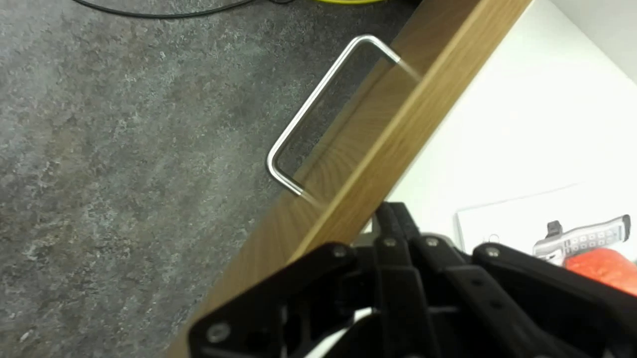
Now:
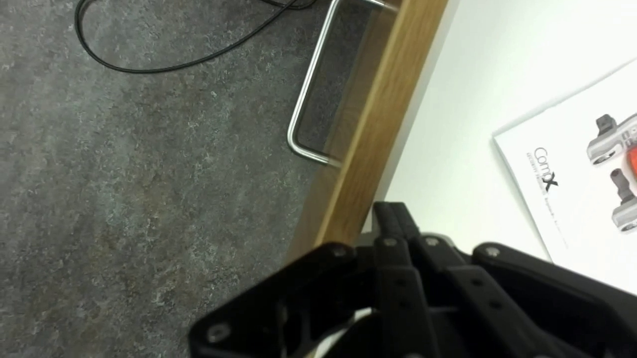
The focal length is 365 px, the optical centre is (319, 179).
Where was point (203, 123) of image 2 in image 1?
[142, 80]
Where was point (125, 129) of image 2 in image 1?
[52, 59]
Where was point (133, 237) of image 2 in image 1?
[23, 176]
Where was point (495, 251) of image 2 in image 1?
on the gripper
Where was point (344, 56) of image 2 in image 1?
[306, 63]
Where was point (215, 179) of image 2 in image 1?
[137, 142]
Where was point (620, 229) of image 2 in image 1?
hidden
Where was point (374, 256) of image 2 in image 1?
on the gripper
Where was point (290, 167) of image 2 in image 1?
[220, 153]
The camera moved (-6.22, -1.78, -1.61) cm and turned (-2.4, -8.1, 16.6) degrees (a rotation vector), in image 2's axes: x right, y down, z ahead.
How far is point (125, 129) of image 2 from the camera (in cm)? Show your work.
In image 1: (52, 59)
Lens distortion: small
Without the rotation = (52, 59) rotated by (2.4, 8.1, -16.6) degrees = (99, 122)
Disparity in x = 99 − 125 = -26 px
Pixels from centre = 99 − 319 = -220 px
Depth = (focal length × move right − pixels from centre × move ahead) ÷ disparity = (365 × (-6.22) − (-220) × (-1.61)) ÷ (-26) = (-2270.3 − 354.2) ÷ (-26) = -2624.5 ÷ (-26) = 100.9 cm
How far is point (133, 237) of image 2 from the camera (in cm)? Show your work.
In image 1: (23, 176)
Lens distortion: small
Without the rotation = (23, 176) rotated by (2.4, 8.1, -16.6) degrees = (108, 231)
Disparity in x = 108 − 133 = -25 px
Pixels from centre = 108 − 319 = -211 px
Depth = (focal length × move right − pixels from centre × move ahead) ÷ disparity = (365 × (-6.22) − (-211) × (-1.61)) ÷ (-25) = (-2270.3 − 339.71) ÷ (-25) = -2610.01 ÷ (-25) = 104.4 cm
